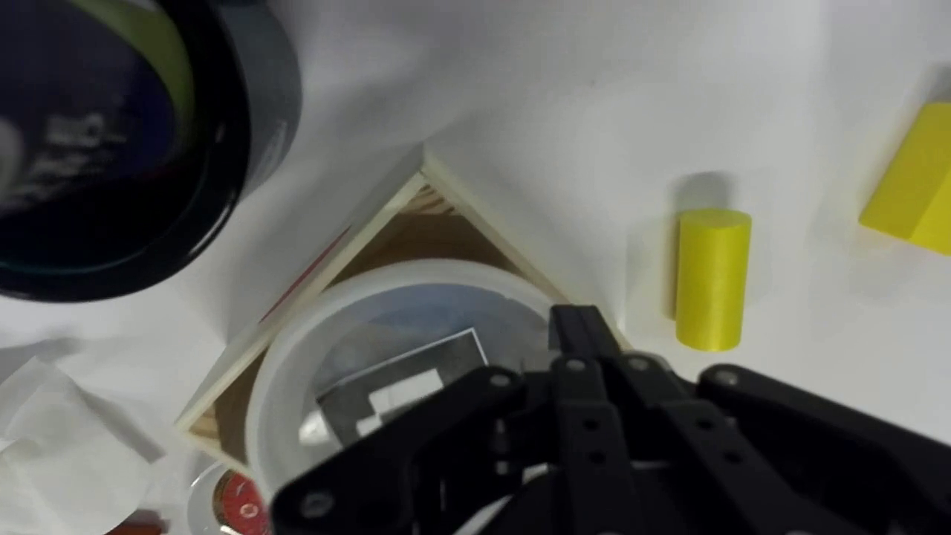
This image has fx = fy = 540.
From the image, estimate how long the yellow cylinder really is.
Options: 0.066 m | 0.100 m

0.066 m

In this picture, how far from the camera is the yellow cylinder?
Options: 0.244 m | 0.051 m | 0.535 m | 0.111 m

0.244 m

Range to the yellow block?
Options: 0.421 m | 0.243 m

0.243 m

